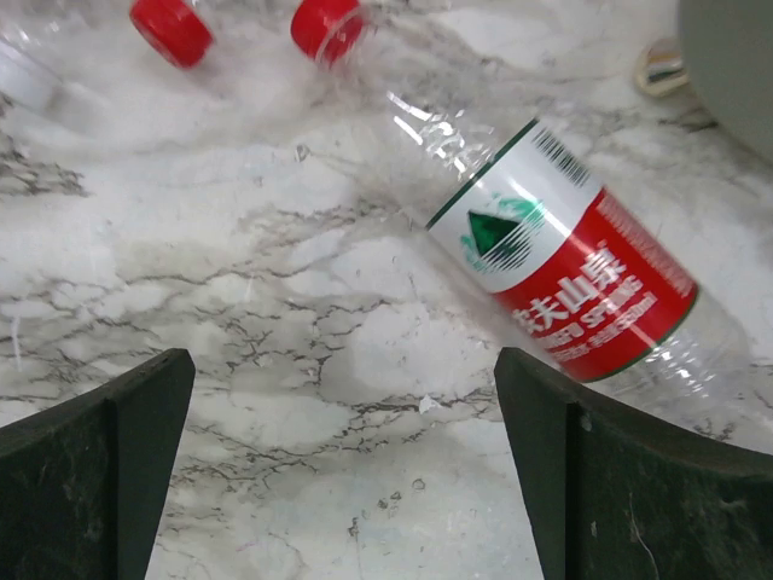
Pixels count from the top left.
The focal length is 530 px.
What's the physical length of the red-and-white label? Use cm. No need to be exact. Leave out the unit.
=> 9
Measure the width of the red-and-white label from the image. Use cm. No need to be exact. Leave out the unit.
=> 6
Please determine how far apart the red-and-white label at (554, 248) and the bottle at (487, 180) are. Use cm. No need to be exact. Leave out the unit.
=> 3
